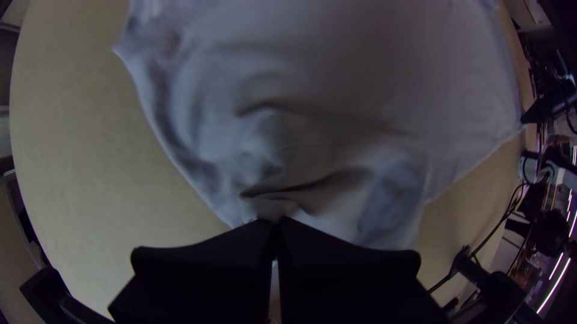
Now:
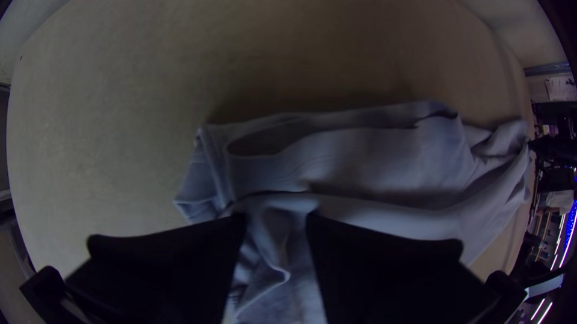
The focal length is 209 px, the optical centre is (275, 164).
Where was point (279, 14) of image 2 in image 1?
out of view
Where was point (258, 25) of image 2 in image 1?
out of view
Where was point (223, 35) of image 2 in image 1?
out of view
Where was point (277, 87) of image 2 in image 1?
out of view
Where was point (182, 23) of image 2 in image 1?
out of view
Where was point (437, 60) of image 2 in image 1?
out of view
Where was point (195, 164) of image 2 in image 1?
moved
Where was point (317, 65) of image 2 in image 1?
out of view
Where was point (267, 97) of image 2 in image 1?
out of view
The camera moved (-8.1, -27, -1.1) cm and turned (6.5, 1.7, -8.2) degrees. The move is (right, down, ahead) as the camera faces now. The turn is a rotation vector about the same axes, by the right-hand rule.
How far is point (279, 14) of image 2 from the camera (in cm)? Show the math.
Same point in image 1: out of view, so can't triangulate
Depth by eye ≈ 11.3 cm
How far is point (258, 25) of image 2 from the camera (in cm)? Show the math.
Same point in image 1: out of view, so can't triangulate
Depth by eye ≈ 11.1 cm
